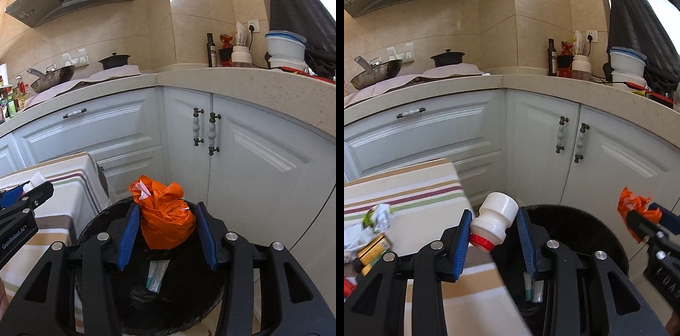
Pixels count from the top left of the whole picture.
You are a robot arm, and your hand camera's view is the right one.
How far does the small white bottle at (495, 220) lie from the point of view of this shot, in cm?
10.3 cm.
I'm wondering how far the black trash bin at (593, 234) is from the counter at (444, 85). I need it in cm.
66.7 cm.
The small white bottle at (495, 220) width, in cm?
2.1 cm.
